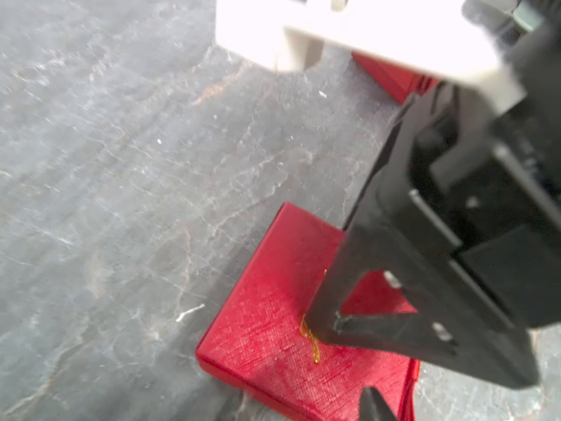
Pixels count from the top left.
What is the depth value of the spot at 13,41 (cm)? 29.3 centimeters
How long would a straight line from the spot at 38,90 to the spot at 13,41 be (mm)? 69 millimeters
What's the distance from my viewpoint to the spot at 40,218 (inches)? 8.1 inches
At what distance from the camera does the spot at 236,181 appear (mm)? 234 millimeters
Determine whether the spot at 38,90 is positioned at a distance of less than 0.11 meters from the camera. nope
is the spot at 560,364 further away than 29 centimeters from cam nope
